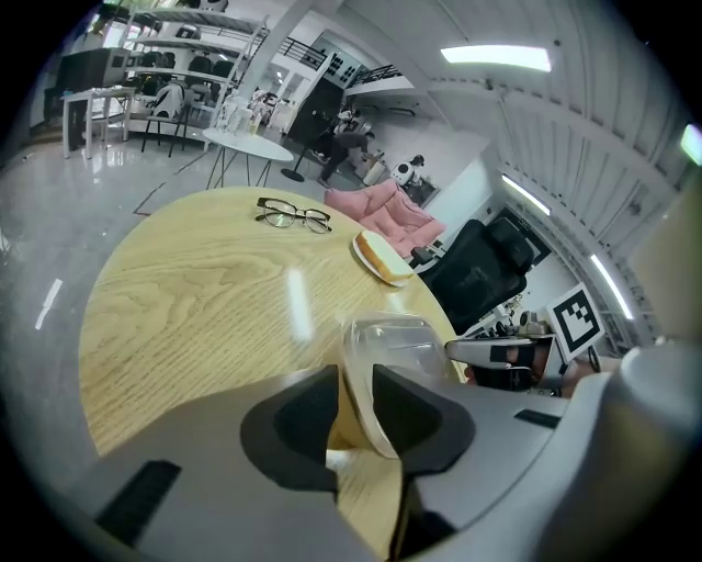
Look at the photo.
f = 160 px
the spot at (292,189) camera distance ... 2.04 meters
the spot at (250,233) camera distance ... 0.20 meters
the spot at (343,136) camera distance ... 2.27 meters
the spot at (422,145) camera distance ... 2.95 meters
